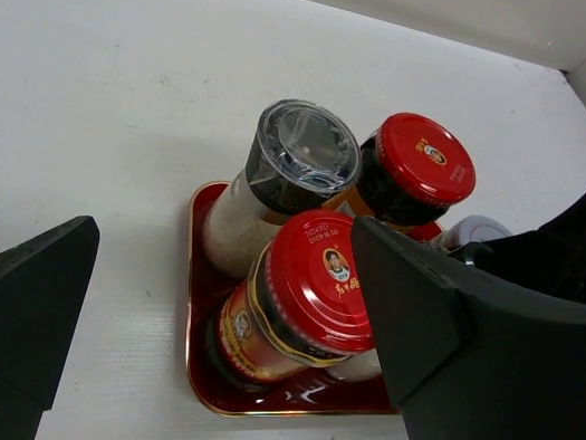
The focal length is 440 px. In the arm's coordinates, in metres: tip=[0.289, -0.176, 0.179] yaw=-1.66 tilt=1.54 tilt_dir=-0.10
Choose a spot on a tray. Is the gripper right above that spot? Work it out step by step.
Tray: pixel (309, 392)
Going straight down, the gripper lands at: (139, 358)
Error right in the image ≈ 0.112 m
Error up in the image ≈ -0.015 m
Image right, in the arm's axes = (cos(yaw), sin(yaw)) = (cos(-1.66), sin(-1.66)) = (-0.089, -0.996)
Image up, in the arm's axes = (-sin(yaw), cos(yaw)) = (0.996, -0.089)
Move = error right × image right + error up × image up = 0.112 × (-0.089, -0.996) + (-0.015) × (0.996, -0.089) = (-0.025, -0.110) m
Target = tip + move = (0.289, -0.176) + (-0.025, -0.110) = (0.264, -0.286) m
Length of the move = √((-0.025)² + (-0.110)²) = 0.113 m
Lined up (within 0.02 m)? 0.113 ≥ 0.02, so no
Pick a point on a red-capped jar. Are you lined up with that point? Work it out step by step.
Red-capped jar: pixel (295, 317)
Going straight down, the gripper lands at: (139, 358)
Error right in the image ≈ 0.043 m
Error up in the image ≈ -0.014 m (measured in the arm's xy plane; from this camera angle, the point appears above the landing spot)
Image right, in the arm's axes = (cos(yaw), sin(yaw)) = (cos(-1.66), sin(-1.66)) = (-0.089, -0.996)
Image up, in the arm's axes = (-sin(yaw), cos(yaw)) = (0.996, -0.089)
Move = error right × image right + error up × image up = 0.043 × (-0.089, -0.996) + (-0.014) × (0.996, -0.089) = (-0.018, -0.042) m
Target = tip + move = (0.289, -0.176) + (-0.018, -0.042) = (0.271, -0.218) m
Length of the move = √((-0.018)² + (-0.042)²) = 0.046 m
Lined up (within 0.02 m)? 0.046 ≥ 0.02, so no
